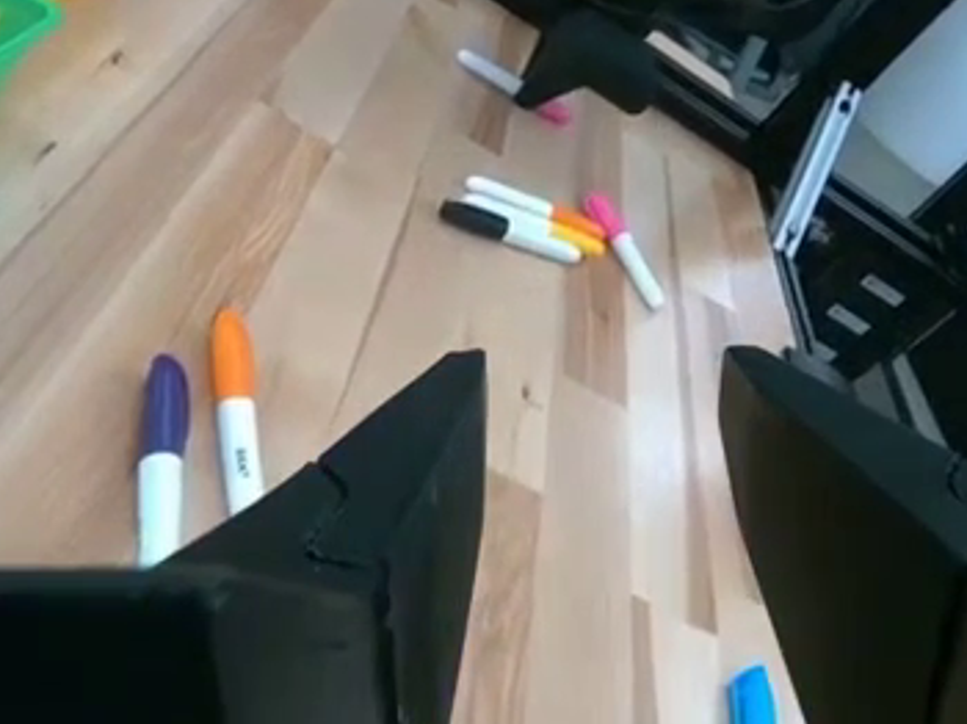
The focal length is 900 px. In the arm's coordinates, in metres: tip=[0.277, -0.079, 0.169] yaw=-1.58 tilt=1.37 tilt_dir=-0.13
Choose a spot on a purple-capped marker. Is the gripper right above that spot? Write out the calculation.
Purple-capped marker: pixel (167, 382)
Where the gripper would land: below the picture
Gap right in the picture ≈ -0.046 m
Gap up in the picture ≈ 0.128 m
Picture right, in the arm's axes = (cos(yaw), sin(yaw)) = (cos(-1.58), sin(-1.58)) = (-0.009, -1.000)
Picture up, in the arm's axes = (-sin(yaw), cos(yaw)) = (1.000, -0.009)
Move = gap right × picture right + gap up × picture up = -0.046 × (-0.009, -1.000) + 0.128 × (1.000, -0.009) = (0.128, 0.045) m
Goal = tip + move = (0.277, -0.079) + (0.128, 0.045) = (0.405, -0.034) m
Length of the move = √(0.128² + 0.045²) = 0.136 m
Lined up (within 0.02 m)? 0.136 ≥ 0.02, so no
